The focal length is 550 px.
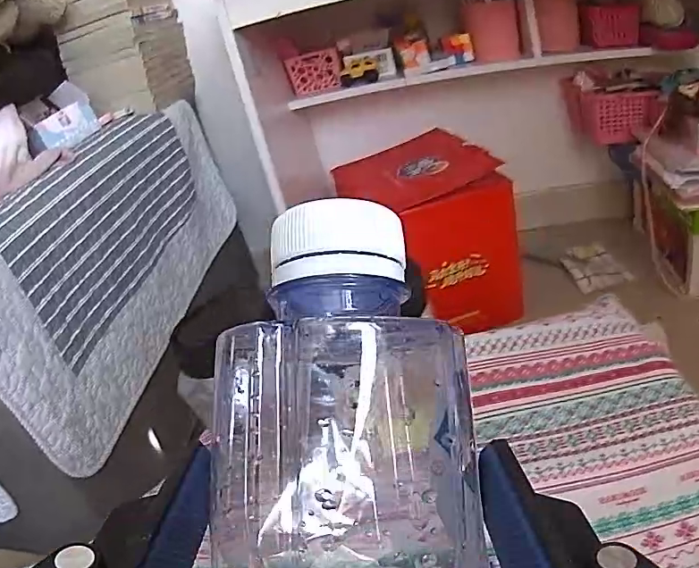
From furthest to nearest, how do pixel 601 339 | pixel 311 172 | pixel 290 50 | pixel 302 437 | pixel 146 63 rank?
pixel 311 172 → pixel 290 50 → pixel 146 63 → pixel 601 339 → pixel 302 437

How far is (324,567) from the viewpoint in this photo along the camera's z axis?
0.091 meters

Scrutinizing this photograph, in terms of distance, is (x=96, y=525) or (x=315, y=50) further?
(x=315, y=50)

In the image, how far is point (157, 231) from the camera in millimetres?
861

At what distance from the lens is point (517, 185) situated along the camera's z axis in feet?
4.144

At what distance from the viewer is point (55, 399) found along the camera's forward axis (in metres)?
0.572

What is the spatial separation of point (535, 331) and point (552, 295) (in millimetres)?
545

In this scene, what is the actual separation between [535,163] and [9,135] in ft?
3.560

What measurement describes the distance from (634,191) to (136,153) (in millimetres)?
1062

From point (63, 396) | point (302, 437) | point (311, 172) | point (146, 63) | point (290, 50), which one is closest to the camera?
point (302, 437)

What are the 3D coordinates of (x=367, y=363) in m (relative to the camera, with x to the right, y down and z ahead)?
(0.004, 0.015, 0.108)

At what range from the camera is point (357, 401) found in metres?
0.104

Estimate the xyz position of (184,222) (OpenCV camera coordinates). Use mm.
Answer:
(-294, -111, 952)

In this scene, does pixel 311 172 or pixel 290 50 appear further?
pixel 311 172

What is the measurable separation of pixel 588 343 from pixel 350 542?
1.648 ft

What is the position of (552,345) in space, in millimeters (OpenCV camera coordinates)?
(210, 62, 541)

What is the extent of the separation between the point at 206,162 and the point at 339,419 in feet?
3.429

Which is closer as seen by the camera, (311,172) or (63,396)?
(63,396)

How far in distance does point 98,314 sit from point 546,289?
2.752 ft

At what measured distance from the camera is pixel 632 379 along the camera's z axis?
1.550 ft

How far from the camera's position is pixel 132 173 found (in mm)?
808

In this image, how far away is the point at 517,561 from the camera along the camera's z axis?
0.086 metres

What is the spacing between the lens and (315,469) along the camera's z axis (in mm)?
99
